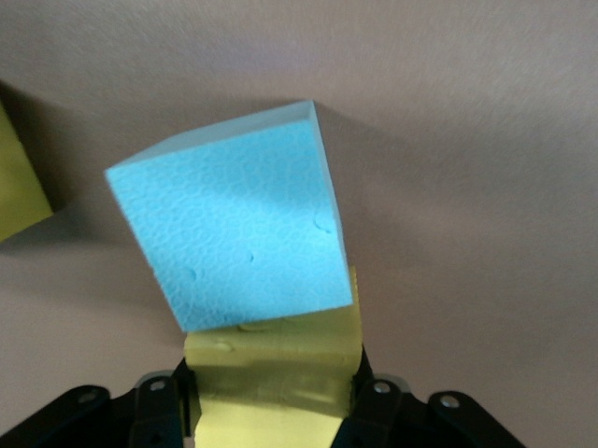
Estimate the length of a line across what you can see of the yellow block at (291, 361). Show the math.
Real size ~ 6.0 cm
Endpoints: (194, 372), (361, 354)
Size in pixels = sqrt((361 - 194)**2 + (372 - 354)**2) = 168 px
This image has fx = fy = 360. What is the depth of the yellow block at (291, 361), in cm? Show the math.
Distance from the camera = focal length * real size / size in pixels = 360 * 6.0 / 168 = 12.9 cm
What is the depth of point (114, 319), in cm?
20.1
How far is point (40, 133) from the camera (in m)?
0.159
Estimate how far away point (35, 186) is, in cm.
16.1
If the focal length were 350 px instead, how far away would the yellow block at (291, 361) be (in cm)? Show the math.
Distance from the camera = focal length * real size / size in pixels = 350 * 6.0 / 168 = 12.5 cm
